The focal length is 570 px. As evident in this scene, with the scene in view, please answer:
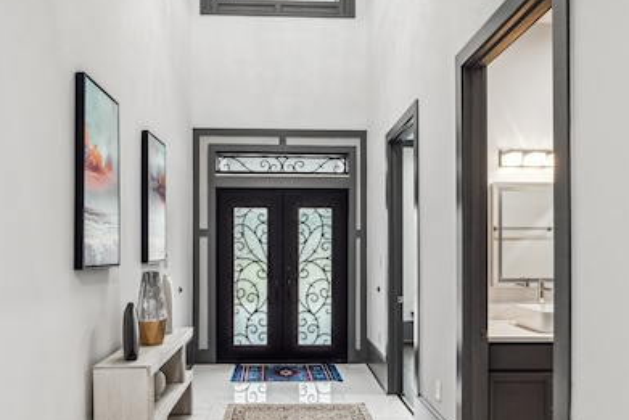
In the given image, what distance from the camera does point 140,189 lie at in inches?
160

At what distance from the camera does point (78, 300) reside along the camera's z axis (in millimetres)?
2769

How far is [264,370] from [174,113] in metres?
2.87

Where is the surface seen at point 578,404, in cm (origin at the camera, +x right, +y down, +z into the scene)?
(88, 65, 189)

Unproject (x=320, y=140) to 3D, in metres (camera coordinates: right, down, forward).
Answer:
(0.07, -0.80, 6.60)

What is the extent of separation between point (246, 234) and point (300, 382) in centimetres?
184

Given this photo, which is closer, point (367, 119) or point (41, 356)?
point (41, 356)

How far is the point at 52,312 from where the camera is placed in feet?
8.03

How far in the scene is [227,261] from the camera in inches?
256

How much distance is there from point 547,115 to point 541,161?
0.34 metres

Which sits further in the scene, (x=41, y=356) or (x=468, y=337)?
(x=468, y=337)

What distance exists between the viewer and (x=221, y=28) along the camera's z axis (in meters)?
6.60

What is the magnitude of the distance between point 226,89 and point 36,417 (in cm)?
484

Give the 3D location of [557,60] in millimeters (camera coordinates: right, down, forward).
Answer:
(861, -529, 2055)

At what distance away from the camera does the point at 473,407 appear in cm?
295

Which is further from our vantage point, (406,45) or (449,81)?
(406,45)

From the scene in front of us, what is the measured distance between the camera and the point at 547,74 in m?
4.18

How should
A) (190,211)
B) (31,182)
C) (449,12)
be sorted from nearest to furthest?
(31,182)
(449,12)
(190,211)

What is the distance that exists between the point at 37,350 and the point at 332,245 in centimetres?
453

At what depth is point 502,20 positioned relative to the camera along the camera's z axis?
2.54 meters

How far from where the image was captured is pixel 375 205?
6004 mm

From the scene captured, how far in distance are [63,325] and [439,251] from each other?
216 centimetres

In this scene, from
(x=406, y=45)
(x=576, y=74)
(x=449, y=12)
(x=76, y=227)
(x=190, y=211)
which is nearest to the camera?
(x=576, y=74)
